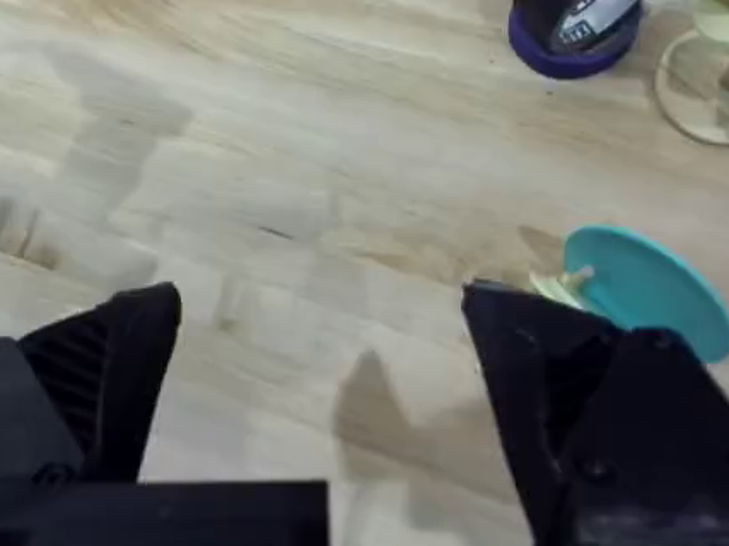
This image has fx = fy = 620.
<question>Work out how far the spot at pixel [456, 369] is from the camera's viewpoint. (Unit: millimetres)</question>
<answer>473 millimetres.</answer>
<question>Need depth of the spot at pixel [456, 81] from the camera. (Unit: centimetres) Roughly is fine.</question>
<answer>52 centimetres.</answer>
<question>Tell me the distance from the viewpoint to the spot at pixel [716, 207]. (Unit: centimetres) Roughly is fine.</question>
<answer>48 centimetres.</answer>
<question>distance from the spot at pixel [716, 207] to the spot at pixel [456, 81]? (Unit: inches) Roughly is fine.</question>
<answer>9 inches.</answer>
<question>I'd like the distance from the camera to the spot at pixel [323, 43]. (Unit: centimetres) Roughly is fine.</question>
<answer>54 centimetres.</answer>
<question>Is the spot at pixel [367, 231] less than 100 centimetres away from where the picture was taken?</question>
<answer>Yes.</answer>
